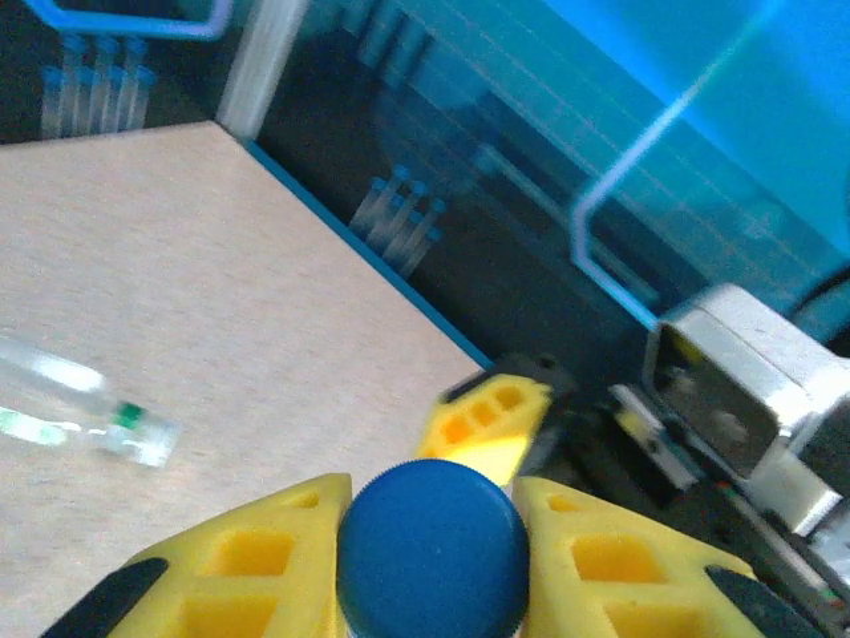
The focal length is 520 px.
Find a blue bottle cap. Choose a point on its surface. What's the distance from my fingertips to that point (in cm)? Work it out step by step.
Where the fingertips would meet: pixel (431, 508), depth ≈ 9.3 cm
Blue bottle cap: pixel (432, 565), depth ≈ 7.5 cm
Ahead = object depth - fingertip depth = 7.5 - 9.3 = -1.8 cm
Right of the fingertips ≈ 0.0 cm
Down from the fingertips ≈ 0.2 cm
Distance = sqrt(ahead^2 + right^2 + down^2) = sqrt((-1.8)^2 + 0.0^2 + 0.2^2) = 1.8 cm
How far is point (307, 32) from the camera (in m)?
0.725
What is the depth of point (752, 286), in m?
0.596
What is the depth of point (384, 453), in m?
0.573
